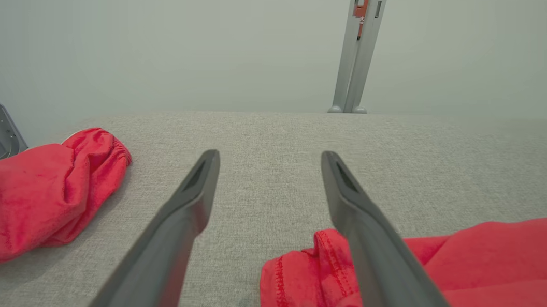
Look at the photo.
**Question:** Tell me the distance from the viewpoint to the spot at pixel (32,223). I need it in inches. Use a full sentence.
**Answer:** The spot at pixel (32,223) is at a depth of 6.4 inches.

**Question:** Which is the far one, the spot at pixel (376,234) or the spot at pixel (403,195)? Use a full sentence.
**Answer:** Comparing how far the spot at pixel (376,234) and the spot at pixel (403,195) are from the camera, the farther is the spot at pixel (403,195).

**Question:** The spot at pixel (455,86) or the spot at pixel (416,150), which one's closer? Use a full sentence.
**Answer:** The spot at pixel (416,150) and the spot at pixel (455,86) differ in depth, and the closer of them is the spot at pixel (416,150).

